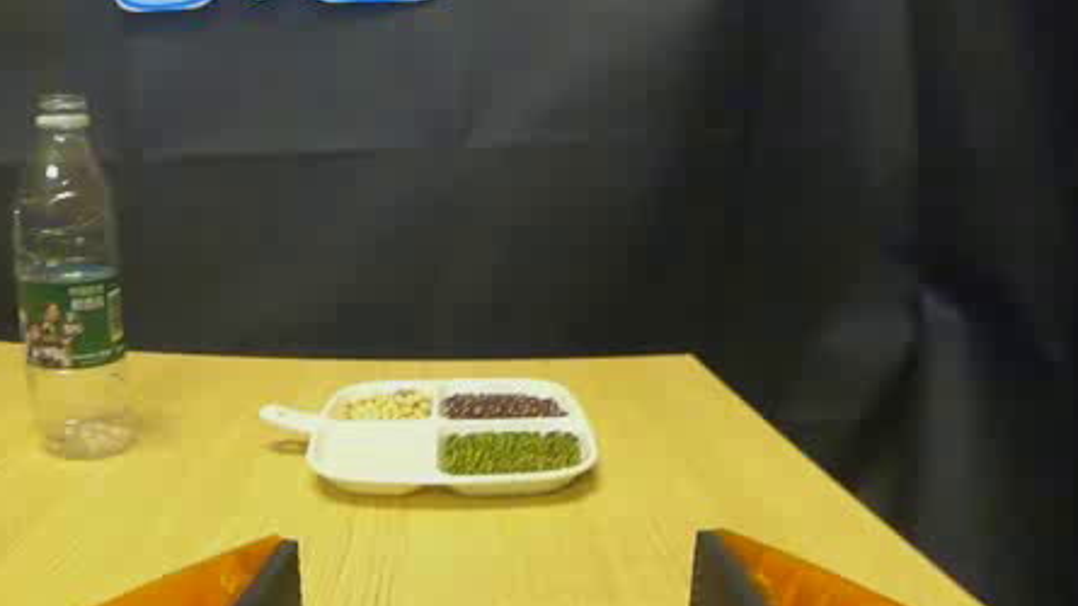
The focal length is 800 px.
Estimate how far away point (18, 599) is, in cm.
24.4
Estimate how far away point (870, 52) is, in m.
0.770
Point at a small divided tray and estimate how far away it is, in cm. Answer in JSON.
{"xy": [379, 456], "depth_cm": 40.6}
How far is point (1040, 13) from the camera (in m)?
0.626
